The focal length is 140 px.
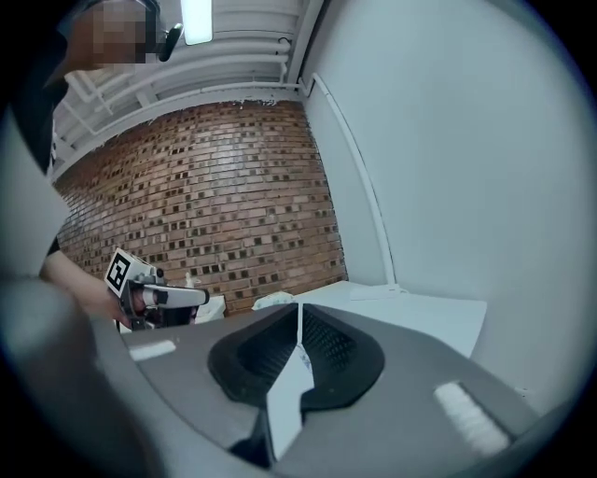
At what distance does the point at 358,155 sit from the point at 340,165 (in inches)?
7.77

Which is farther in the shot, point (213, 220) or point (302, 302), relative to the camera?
point (213, 220)

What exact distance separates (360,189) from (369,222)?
0.614 feet

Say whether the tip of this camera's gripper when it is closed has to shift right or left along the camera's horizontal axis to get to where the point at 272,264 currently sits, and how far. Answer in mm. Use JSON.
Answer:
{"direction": "left", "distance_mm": 181}

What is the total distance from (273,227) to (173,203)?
709 mm

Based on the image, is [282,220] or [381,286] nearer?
[381,286]

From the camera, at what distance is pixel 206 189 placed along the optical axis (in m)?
0.796

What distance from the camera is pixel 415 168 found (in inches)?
15.64

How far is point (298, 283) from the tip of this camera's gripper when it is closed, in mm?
809

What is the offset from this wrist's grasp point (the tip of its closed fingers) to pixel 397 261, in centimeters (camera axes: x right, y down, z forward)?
(43.0, 6.9, 44.9)

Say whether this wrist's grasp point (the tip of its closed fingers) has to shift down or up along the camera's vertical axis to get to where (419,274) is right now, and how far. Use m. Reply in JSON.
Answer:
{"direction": "down", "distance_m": 0.106}

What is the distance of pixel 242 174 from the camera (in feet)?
2.869

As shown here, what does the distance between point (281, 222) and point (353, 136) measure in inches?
26.12

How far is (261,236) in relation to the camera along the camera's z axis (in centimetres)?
85.3

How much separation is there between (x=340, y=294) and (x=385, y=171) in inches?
24.68

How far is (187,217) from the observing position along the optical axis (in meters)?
0.742

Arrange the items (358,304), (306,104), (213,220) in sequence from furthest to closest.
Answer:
(306,104), (213,220), (358,304)

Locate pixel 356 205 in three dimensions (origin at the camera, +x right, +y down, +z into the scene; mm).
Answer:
(305, -164, 764)

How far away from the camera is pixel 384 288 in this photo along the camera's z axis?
21.92 inches

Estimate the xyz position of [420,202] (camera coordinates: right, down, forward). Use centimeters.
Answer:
(41.9, -11.7, 41.3)

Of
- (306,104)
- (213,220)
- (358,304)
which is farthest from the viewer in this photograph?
(306,104)

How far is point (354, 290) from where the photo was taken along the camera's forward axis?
615mm

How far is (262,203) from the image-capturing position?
0.883 metres

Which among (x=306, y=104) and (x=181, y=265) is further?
(x=306, y=104)

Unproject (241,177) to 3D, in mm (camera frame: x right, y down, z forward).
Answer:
(-419, -384, 867)

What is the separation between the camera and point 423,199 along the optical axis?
0.396m

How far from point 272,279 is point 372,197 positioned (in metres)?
0.722
